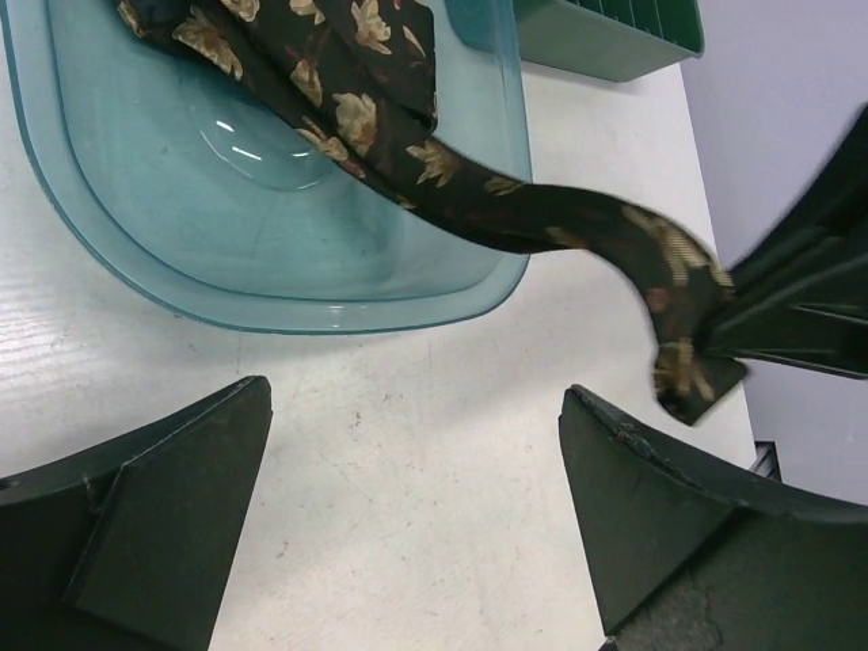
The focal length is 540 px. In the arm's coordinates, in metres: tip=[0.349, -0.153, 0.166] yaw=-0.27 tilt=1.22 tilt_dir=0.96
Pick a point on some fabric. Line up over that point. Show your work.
Fabric: at (342, 68)
Where the gripper would land: (215, 411)
Gap right in the picture ≈ 0.018 m
Gap up in the picture ≈ 0.159 m
Picture right, in the arm's axes = (cos(yaw), sin(yaw)) = (cos(-0.27), sin(-0.27)) = (0.964, -0.267)
Picture up, in the arm's axes = (-sin(yaw), cos(yaw)) = (0.267, 0.964)
Move = gap right * picture right + gap up * picture up = 0.018 * (0.964, -0.267) + 0.159 * (0.267, 0.964) = (0.060, 0.148) m
New position = tip + move = (0.349, -0.153) + (0.060, 0.148) = (0.409, -0.005) m
Length of the move = sqrt(0.060^2 + 0.148^2) = 0.160 m
Already lined up (within 0.02 m)? 0.160 >= 0.02, so no
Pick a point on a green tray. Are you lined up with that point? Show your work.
Green tray: at (604, 40)
Where the gripper would land: (215, 411)
Gap right in the picture ≈ 0.271 m
Gap up in the picture ≈ 0.320 m
Picture right, in the arm's axes = (cos(yaw), sin(yaw)) = (cos(-0.27), sin(-0.27)) = (0.964, -0.267)
Picture up, in the arm's axes = (-sin(yaw), cos(yaw)) = (0.267, 0.964)
Move = gap right * picture right + gap up * picture up = 0.271 * (0.964, -0.267) + 0.320 * (0.267, 0.964) = (0.347, 0.236) m
New position = tip + move = (0.349, -0.153) + (0.347, 0.236) = (0.696, 0.083) m
Length of the move = sqrt(0.347^2 + 0.236^2) = 0.420 m
Lined up (within 0.02 m)? 0.420 >= 0.02, so no
